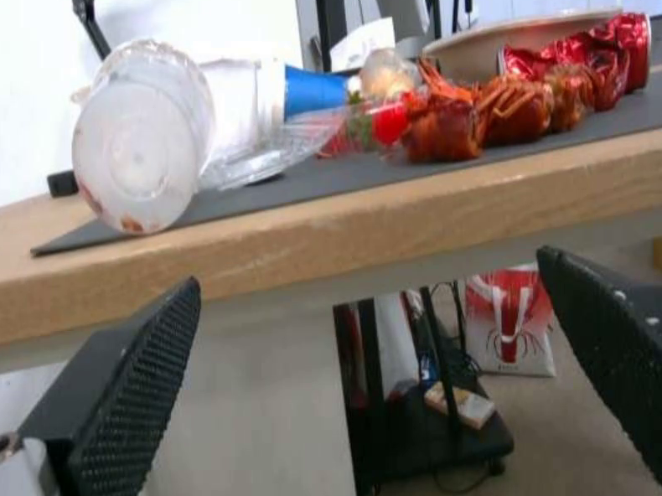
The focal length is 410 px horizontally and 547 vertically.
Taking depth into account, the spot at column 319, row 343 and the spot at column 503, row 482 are 0.578 meters apart.
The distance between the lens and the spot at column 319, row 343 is 0.913 meters.
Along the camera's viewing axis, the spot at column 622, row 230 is 0.184 meters out.
